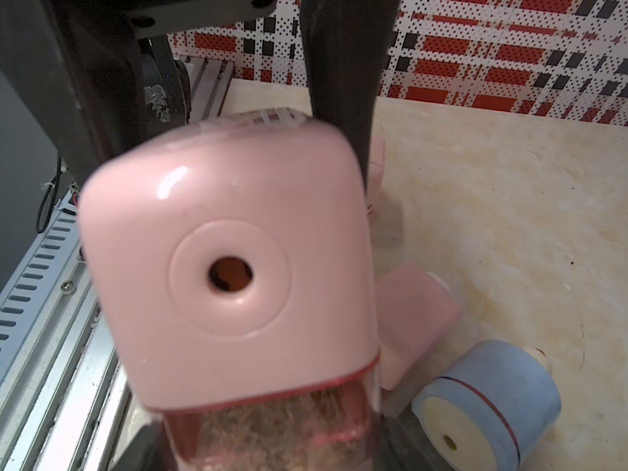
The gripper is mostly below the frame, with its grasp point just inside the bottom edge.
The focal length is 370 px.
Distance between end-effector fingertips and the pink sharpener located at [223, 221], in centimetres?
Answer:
6.1 centimetres
